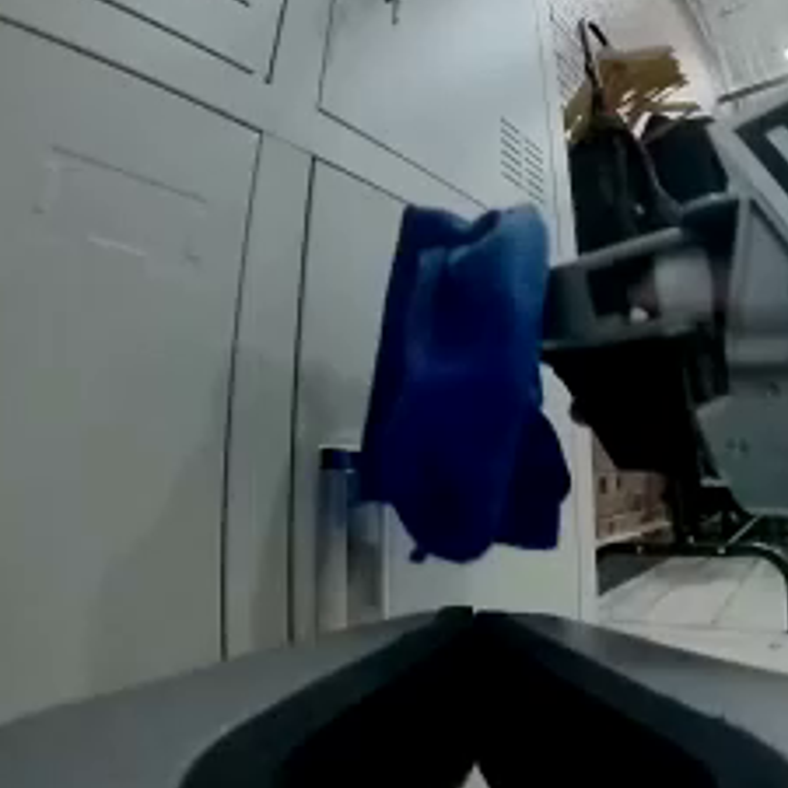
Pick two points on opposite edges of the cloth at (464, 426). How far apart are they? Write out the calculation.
Actual span ≈ 13.9 cm
Endpoints: (464, 218), (464, 562)
Span in the image = 562 - 218 = 344 px
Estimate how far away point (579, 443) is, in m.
0.433
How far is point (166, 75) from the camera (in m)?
0.196
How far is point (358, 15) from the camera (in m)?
0.301
